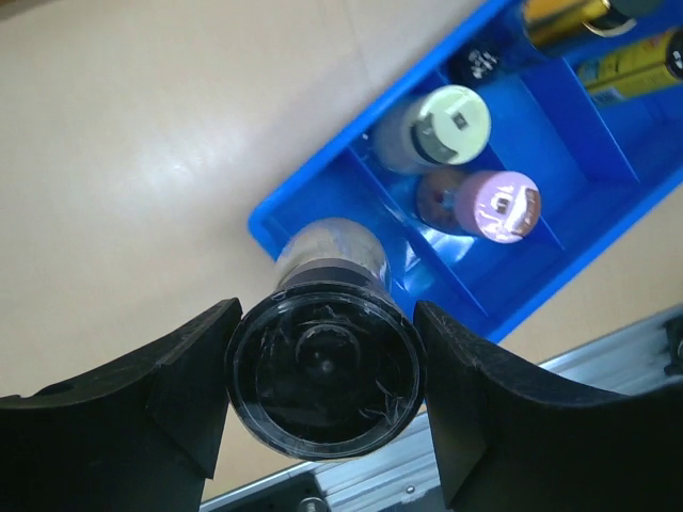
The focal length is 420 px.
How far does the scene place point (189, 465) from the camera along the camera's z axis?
0.323 feet

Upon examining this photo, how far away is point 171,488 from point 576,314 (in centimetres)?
43.7

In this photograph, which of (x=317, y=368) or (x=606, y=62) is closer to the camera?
(x=317, y=368)

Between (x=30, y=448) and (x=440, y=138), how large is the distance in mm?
246

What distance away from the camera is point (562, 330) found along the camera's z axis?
1.405 feet

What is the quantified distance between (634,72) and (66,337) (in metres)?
0.497

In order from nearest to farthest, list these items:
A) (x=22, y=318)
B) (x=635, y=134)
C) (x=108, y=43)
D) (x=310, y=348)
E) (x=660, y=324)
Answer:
1. (x=310, y=348)
2. (x=108, y=43)
3. (x=22, y=318)
4. (x=635, y=134)
5. (x=660, y=324)

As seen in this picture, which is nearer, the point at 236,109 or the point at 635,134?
the point at 236,109

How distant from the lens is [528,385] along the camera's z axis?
0.239 feet

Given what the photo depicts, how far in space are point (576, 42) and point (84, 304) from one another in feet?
1.315

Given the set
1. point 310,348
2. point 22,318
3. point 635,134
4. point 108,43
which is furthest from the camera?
point 635,134

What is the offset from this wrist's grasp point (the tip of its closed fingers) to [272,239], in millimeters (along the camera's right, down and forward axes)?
(-42, -31, 132)

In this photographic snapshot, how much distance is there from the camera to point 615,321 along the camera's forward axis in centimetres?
43.6

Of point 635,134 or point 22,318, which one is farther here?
point 635,134

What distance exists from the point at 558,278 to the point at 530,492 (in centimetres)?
28.8

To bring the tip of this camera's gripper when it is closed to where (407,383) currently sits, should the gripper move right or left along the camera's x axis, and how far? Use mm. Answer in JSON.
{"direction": "right", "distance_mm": 25}

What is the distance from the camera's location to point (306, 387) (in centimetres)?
12.8

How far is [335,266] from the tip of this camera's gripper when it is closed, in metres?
0.016

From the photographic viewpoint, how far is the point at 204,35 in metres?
0.322

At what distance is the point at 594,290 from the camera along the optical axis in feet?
1.390

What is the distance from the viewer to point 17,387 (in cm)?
36.0

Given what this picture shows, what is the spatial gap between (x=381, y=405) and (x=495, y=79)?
281 mm

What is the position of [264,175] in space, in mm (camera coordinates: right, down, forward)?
(-68, -73, 351)

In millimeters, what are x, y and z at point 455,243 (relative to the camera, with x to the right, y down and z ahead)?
(102, -17, 386)

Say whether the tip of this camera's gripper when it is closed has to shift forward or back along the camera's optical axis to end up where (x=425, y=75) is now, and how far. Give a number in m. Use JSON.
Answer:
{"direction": "forward", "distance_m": 0.123}

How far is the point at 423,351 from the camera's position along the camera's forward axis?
0.123m

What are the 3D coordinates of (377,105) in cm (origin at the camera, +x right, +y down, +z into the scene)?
(2.1, -10.3, 27.3)
